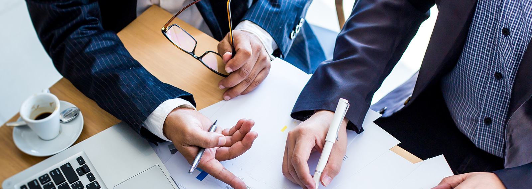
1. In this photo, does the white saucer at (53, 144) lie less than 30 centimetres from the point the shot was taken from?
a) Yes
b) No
b) No
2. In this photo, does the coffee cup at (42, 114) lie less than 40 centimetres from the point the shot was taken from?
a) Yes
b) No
b) No
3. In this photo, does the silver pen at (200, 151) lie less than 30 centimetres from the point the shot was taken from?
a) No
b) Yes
a) No
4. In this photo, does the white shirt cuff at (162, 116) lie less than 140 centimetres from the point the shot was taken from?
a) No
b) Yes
b) Yes
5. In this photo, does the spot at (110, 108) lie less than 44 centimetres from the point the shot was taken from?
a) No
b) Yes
a) No
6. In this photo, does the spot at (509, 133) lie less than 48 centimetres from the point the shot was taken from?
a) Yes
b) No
b) No
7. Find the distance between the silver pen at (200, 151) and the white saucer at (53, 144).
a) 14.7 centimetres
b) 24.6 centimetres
b) 24.6 centimetres
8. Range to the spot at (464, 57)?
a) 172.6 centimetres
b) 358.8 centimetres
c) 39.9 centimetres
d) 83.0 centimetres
d) 83.0 centimetres
